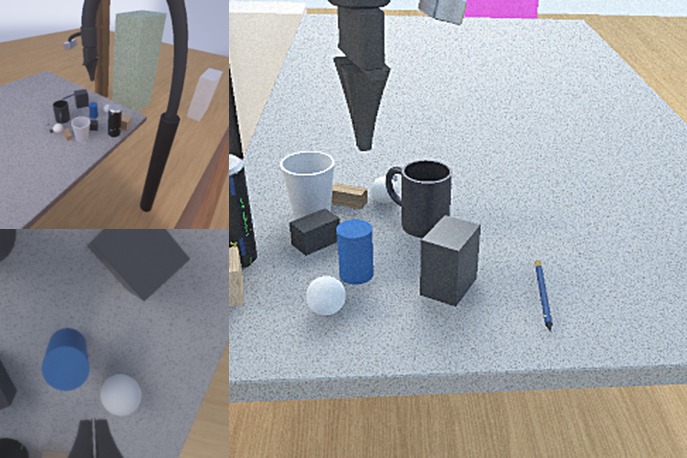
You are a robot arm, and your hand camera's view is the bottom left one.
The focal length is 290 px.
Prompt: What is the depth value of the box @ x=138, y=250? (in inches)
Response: 8.5 in

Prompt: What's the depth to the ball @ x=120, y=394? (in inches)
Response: 11.3 in

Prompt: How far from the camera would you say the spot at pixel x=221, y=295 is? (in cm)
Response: 31.5 cm

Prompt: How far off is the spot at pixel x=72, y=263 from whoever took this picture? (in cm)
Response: 28.5 cm

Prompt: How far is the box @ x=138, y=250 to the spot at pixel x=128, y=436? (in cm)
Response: 22.5 cm

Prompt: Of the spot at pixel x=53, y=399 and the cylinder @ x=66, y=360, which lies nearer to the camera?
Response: the cylinder @ x=66, y=360

